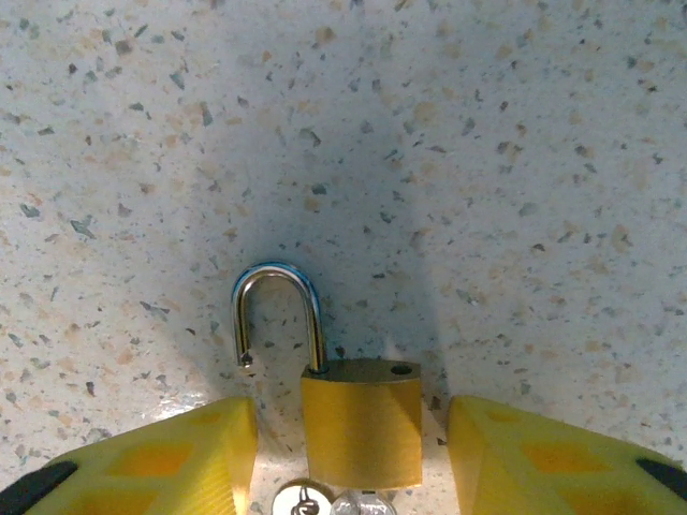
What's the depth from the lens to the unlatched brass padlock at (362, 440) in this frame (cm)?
8.3cm

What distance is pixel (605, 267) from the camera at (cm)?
8.6cm

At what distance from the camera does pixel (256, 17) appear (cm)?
8.1cm

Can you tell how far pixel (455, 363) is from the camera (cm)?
9.1cm

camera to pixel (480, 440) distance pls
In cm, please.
7.3cm

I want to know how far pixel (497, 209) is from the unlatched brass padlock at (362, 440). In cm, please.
5.4cm

